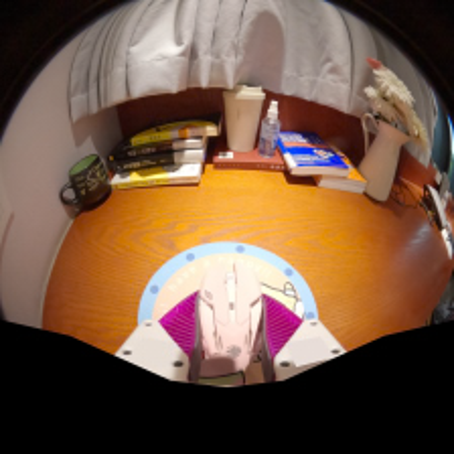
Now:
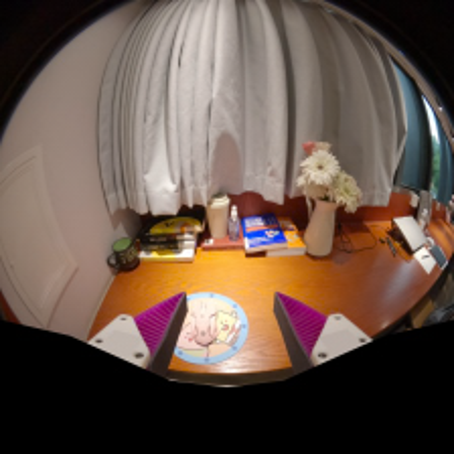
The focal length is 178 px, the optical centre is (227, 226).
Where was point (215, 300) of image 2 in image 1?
[250, 260]
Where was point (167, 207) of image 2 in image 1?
[161, 81]
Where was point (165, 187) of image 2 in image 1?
[162, 52]
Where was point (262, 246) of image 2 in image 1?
[316, 167]
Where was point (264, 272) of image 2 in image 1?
[322, 210]
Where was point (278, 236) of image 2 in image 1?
[334, 158]
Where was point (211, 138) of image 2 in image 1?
[249, 11]
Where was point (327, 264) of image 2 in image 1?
[388, 213]
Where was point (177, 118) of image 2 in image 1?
out of view
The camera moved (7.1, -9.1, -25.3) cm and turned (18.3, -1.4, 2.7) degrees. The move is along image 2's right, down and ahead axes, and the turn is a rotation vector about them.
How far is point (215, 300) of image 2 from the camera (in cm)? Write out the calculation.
Match in image 1: (250, 260)
Lens distortion: too large to triangulate
Depth ≈ 45.8 cm
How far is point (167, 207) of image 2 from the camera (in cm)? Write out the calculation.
Match in image 1: (161, 81)
Lens distortion: too large to triangulate
Depth ≈ 49.7 cm
